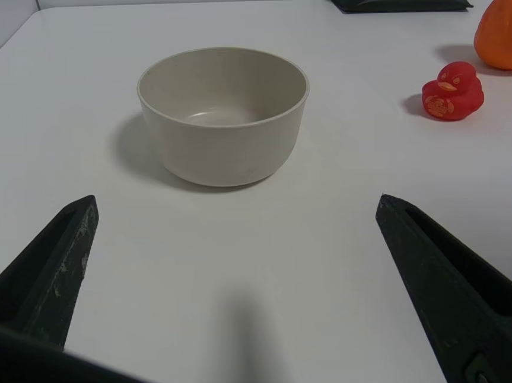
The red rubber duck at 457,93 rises 37 mm from the table.
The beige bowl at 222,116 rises 58 mm from the table.
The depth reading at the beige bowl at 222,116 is 312 mm.
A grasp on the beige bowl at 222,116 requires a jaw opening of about 97 mm.
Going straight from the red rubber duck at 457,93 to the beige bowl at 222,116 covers 182 mm.
